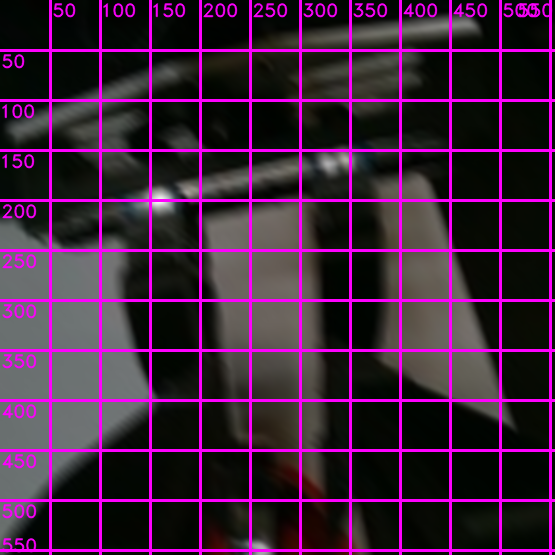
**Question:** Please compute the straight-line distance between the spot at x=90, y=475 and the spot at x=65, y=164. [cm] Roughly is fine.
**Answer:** 10

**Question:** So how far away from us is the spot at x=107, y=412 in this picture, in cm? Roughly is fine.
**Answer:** 25

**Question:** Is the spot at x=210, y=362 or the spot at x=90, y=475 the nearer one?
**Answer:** spot at x=90, y=475

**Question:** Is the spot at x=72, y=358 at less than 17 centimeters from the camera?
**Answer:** no

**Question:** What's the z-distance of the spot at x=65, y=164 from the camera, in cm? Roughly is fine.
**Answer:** 16

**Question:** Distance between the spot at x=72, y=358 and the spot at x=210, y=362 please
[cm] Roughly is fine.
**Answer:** 15

